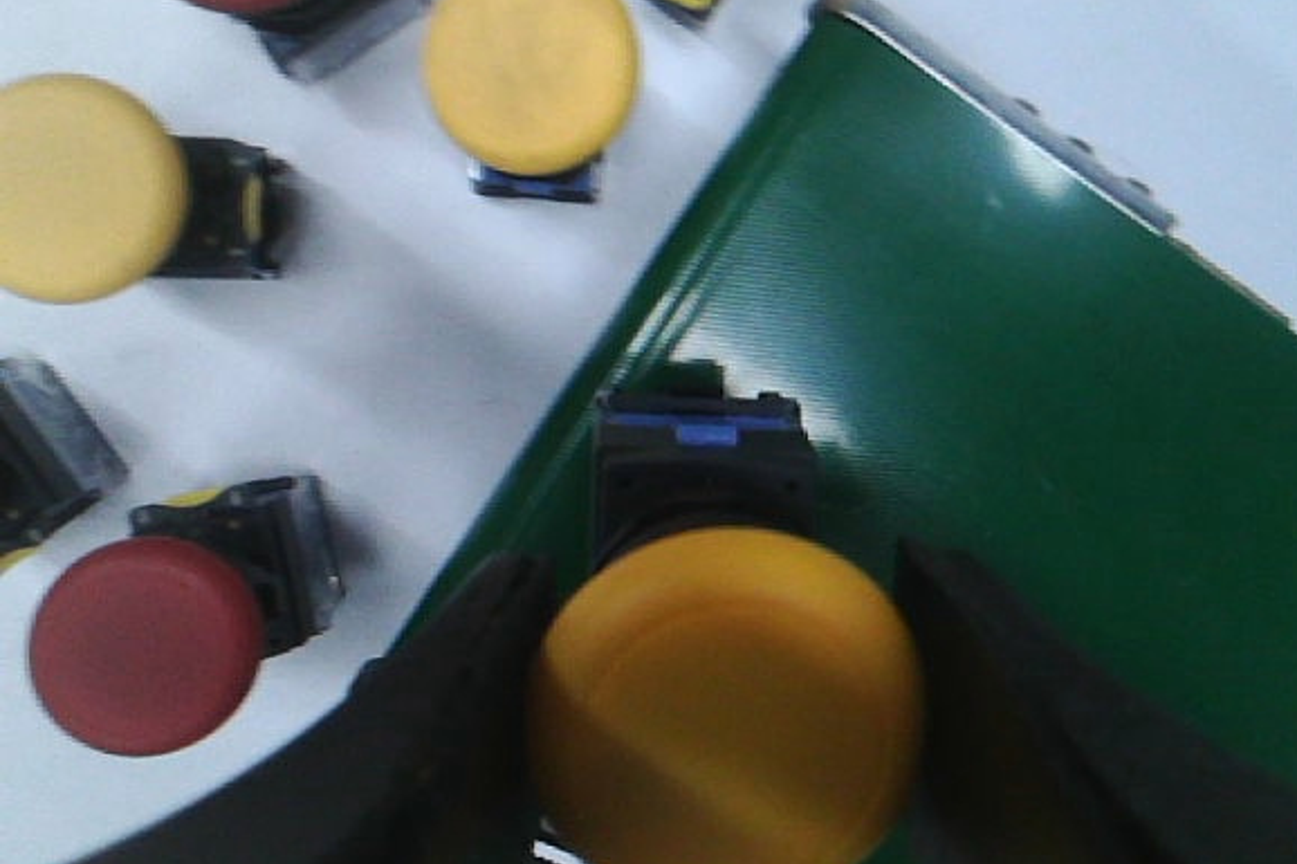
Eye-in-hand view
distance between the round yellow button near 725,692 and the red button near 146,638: 13.3 centimeters
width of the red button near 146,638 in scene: 3.6 centimeters
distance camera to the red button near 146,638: 19.0 centimeters
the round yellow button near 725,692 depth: 10.1 centimeters
